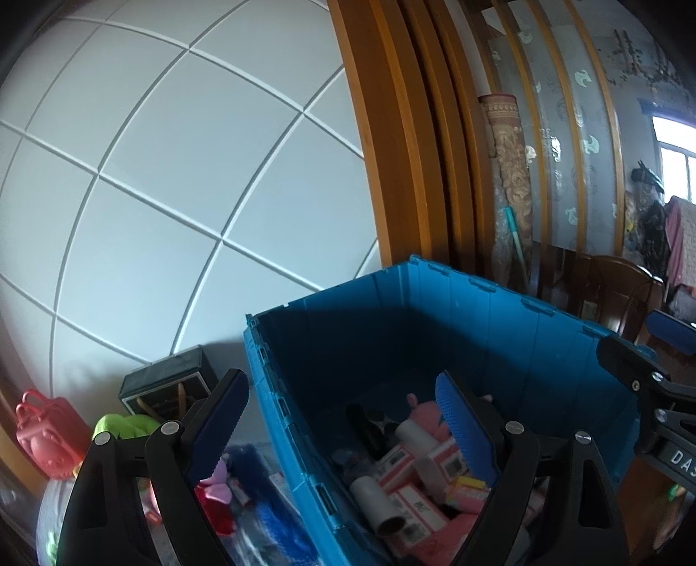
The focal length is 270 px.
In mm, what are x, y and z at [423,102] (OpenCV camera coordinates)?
(237, -570, 608)

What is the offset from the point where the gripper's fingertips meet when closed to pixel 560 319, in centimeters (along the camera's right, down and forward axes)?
(31.6, -0.3, 16.5)

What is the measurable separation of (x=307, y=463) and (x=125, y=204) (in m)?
0.71

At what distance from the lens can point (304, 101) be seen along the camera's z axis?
0.61 metres

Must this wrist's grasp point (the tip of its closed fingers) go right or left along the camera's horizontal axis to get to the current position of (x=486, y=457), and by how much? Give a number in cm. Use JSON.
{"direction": "right", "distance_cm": 4.5}

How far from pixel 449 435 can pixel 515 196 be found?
1.01m

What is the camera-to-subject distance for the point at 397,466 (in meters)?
0.36

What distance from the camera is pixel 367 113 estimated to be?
596 mm

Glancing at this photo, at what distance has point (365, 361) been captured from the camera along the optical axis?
629mm

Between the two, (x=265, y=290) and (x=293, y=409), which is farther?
(x=265, y=290)

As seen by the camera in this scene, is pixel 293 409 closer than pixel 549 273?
Yes

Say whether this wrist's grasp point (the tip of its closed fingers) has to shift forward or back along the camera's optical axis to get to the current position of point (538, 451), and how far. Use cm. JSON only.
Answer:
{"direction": "back", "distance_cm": 7.3}

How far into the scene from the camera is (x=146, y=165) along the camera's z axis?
0.49m

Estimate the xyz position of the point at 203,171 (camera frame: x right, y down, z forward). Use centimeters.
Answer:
(-35.7, -32.2, 56.7)

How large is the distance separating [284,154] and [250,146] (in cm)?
9.6

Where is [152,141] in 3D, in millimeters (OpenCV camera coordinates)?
(-490, -400, 470)

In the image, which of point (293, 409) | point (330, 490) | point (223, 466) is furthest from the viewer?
point (223, 466)

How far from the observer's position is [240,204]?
639 millimetres

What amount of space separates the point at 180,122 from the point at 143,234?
0.31 metres

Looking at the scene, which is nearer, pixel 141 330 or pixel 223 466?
pixel 223 466

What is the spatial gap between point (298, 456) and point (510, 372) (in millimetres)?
395

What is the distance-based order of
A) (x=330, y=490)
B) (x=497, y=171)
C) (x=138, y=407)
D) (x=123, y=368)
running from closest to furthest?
1. (x=330, y=490)
2. (x=138, y=407)
3. (x=123, y=368)
4. (x=497, y=171)

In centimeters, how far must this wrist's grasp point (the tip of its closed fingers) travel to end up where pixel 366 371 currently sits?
52.8

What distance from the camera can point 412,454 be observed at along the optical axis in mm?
371

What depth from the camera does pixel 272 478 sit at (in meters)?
0.44

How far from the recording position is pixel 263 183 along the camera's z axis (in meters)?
0.65

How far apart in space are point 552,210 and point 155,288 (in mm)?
1681
